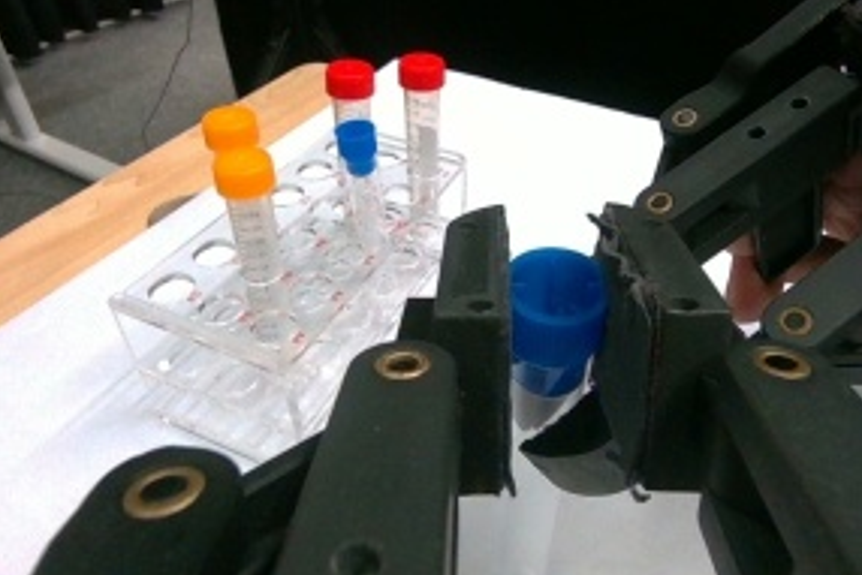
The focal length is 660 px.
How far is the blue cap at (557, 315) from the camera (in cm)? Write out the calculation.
True size ≈ 2.1 cm
Opposite edges: (557, 248), (557, 392)
Size in pixels = 392 − 248 = 144 px
Distance from the camera = focal length × true size ÷ size in pixels = 660 × 2.1 ÷ 144 = 9.6 cm
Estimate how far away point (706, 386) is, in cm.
7.2
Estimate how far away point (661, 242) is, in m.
0.088
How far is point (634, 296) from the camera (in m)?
0.079
